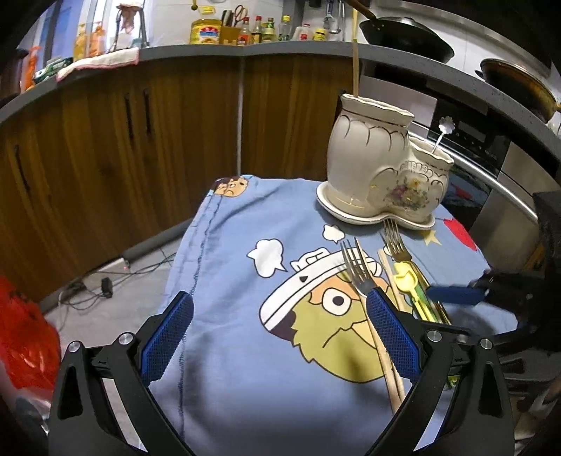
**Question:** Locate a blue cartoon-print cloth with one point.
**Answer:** (245, 245)

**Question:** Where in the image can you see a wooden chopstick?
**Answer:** (356, 67)

